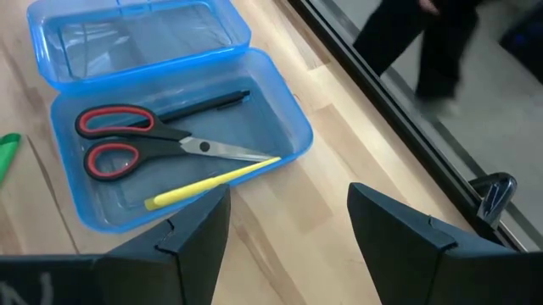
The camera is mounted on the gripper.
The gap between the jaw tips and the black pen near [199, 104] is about 22.0 cm.
